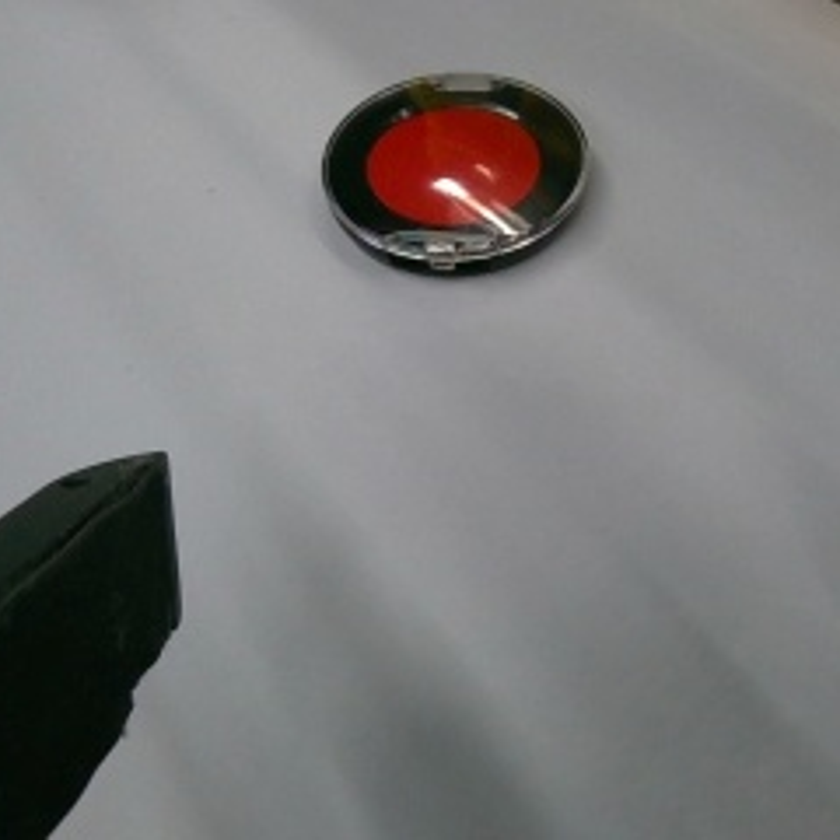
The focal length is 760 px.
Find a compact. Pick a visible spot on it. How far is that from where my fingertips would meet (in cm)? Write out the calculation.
Where the fingertips would meet: pixel (527, 464), depth ≈ 11.2 cm
Compact: pixel (456, 155), depth ≈ 18.0 cm
Forward = object depth - fingertip depth = 18.0 - 11.2 = 6.8 cm
Right of the fingertips ≈ -1.1 cm
Down from the fingertips ≈ -6.9 cm
Total distance = sqrt(forward^2 + right^2 + down^2) = sqrt(6.8^2 + (-1.1)^2 + (-6.9)^2) = 9.7 cm
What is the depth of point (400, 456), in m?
0.147
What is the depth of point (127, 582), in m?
0.076
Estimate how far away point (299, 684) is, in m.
0.126
